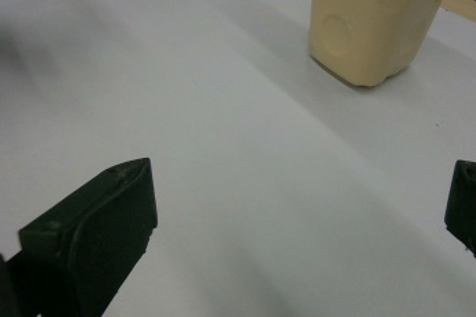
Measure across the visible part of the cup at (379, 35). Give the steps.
Actual size ≈ 9.6 cm
Edges: (309, 35), (425, 35)
Apparent size = 425 - 309 = 116 px
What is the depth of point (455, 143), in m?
0.230
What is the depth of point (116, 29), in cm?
31.6
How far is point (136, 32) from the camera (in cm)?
31.4
